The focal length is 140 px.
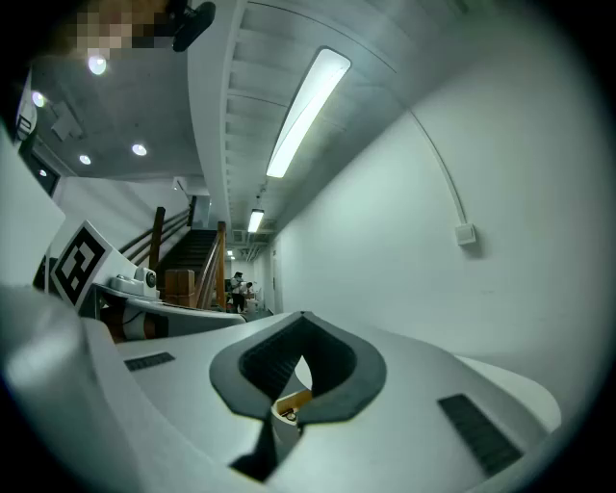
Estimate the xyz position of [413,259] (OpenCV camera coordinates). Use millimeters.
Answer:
(624, 99, 728)

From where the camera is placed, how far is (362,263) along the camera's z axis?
1.092m

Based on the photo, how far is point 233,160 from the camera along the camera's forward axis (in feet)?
4.967

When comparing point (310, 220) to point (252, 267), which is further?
point (252, 267)

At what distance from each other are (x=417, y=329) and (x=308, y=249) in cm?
147.4

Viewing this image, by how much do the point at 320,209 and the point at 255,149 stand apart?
3.346 feet

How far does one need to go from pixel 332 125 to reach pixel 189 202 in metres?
4.614

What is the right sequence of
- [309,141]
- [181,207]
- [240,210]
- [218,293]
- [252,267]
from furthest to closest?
1. [252,267]
2. [181,207]
3. [240,210]
4. [218,293]
5. [309,141]

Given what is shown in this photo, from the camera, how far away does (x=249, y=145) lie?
1368 millimetres

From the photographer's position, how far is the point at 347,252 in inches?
49.18

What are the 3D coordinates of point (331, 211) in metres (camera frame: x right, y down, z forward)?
(0.270, -0.326, 1.487)

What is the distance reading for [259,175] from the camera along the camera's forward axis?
187.8 centimetres

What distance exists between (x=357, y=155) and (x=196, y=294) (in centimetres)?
185.1

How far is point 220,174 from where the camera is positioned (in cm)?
148.4

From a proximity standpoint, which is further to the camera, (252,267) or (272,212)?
(252,267)

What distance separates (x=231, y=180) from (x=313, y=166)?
1.173 metres

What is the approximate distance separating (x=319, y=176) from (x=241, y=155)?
3.214 feet

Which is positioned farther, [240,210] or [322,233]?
[240,210]

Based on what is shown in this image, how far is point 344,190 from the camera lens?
4.288 feet

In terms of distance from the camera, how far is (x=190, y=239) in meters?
3.143

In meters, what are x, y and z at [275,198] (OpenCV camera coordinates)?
(-0.537, -0.782, 2.512)

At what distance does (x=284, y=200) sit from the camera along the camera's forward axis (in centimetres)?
262.1

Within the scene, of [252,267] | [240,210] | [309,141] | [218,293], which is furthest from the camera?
[252,267]
